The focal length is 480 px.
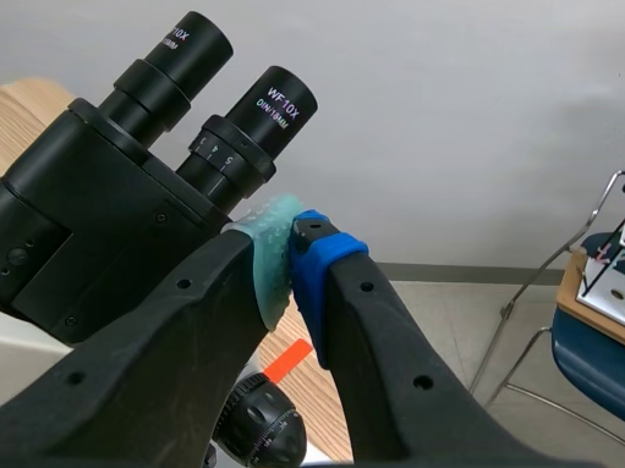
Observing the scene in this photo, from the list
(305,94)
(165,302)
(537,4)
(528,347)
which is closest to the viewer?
(165,302)

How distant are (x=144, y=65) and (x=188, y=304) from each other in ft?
0.572

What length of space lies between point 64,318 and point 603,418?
1.618 metres

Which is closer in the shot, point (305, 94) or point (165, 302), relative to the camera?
point (165, 302)

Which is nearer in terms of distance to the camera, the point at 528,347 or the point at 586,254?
the point at 586,254

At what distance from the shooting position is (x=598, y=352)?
0.953 m

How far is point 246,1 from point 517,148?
0.750 meters

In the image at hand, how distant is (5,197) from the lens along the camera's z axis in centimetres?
17.1

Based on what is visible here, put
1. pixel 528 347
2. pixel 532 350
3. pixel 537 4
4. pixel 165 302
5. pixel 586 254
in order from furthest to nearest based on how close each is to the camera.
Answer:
pixel 532 350 > pixel 528 347 > pixel 586 254 > pixel 537 4 > pixel 165 302

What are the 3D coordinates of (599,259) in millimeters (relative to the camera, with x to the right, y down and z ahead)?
(662, 60, 1067)

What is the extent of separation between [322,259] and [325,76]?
3.353 ft

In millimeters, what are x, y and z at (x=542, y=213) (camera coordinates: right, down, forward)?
(675, -61, 1368)

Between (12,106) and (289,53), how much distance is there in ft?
1.732

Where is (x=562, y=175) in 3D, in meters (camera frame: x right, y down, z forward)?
(0.677, -0.159, 1.259)

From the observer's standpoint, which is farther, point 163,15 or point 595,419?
point 595,419

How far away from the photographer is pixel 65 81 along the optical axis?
3.519 feet

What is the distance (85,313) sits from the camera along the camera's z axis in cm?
18.1

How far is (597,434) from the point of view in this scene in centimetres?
135.2

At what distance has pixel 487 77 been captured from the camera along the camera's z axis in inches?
41.44

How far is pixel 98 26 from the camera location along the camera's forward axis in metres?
0.979

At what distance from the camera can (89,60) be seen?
103.6 centimetres

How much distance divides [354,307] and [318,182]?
1219 mm

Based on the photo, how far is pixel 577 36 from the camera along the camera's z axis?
97.6cm
